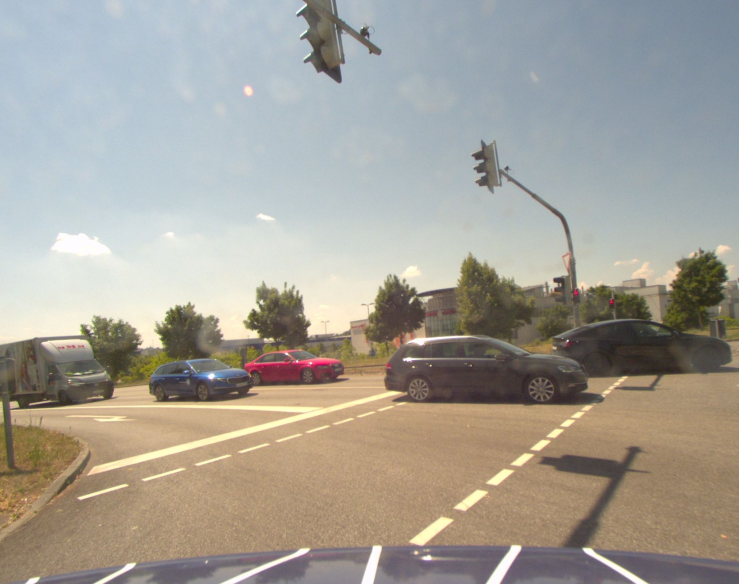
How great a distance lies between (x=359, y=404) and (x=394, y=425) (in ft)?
9.63

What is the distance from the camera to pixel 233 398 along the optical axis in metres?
14.4

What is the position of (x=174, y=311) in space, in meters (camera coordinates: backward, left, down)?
(-47.19, 22.21, 2.27)

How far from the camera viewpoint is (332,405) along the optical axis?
1068 cm

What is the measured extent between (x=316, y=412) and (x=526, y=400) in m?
4.86

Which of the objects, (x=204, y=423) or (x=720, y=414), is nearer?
(x=720, y=414)

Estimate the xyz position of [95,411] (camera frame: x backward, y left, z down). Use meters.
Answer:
(-15.32, 10.38, 4.52)

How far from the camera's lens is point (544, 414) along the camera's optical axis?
7917mm

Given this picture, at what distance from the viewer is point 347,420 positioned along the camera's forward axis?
839 centimetres

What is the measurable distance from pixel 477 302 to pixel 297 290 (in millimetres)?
17488

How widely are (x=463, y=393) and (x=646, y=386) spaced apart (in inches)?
226

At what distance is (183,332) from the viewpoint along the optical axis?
45821mm

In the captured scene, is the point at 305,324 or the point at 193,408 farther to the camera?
the point at 305,324

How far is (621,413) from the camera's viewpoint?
7.61 meters

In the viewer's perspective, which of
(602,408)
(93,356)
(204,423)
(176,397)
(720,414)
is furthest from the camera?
(93,356)

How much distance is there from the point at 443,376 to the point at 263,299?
3349 cm

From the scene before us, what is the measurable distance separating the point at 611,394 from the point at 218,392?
38.0 feet

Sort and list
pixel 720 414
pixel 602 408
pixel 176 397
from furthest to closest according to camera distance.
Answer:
1. pixel 176 397
2. pixel 602 408
3. pixel 720 414

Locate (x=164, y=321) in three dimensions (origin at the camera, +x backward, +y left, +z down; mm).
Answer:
(-46152, 22826, 3341)

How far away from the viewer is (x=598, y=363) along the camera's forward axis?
11.4 metres

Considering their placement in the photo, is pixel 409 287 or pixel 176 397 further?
pixel 409 287

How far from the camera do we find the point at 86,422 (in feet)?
40.5

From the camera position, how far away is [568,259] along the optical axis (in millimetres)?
16299
